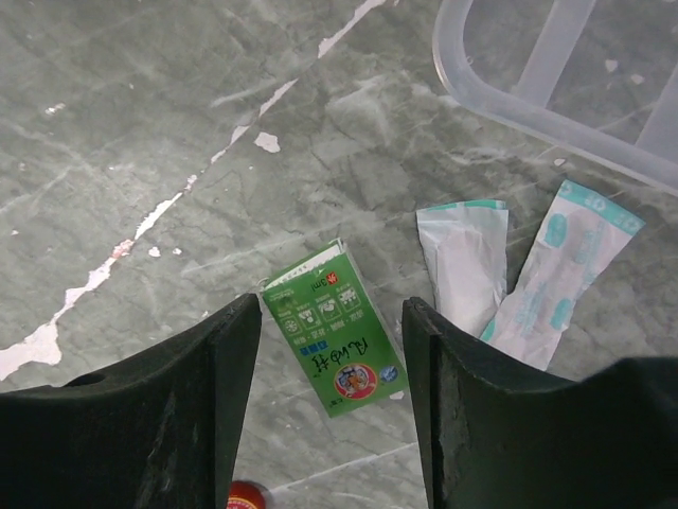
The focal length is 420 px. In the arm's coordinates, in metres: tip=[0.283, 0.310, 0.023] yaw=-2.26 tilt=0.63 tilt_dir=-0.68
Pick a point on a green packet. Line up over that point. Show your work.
Green packet: at (316, 299)
Spot straight below the gripper: (338, 298)
Error right in the image: about -0.008 m
Error up in the image: about 0.003 m
Image right, in the arm's axes = (cos(yaw), sin(yaw)) = (cos(-2.26), sin(-2.26)) = (-0.636, -0.772)
Image up, in the arm's axes = (-sin(yaw), cos(yaw)) = (0.772, -0.636)
Move = error right * image right + error up * image up = -0.008 * (-0.636, -0.772) + 0.003 * (0.772, -0.636) = (0.007, 0.004) m
Target = tip + move = (0.283, 0.310) + (0.007, 0.004) = (0.290, 0.314) m
Length of the move = sqrt(0.007^2 + 0.004^2) = 0.008 m
Lined up before moving (within 0.02 m)? 0.008 < 0.02, so yes
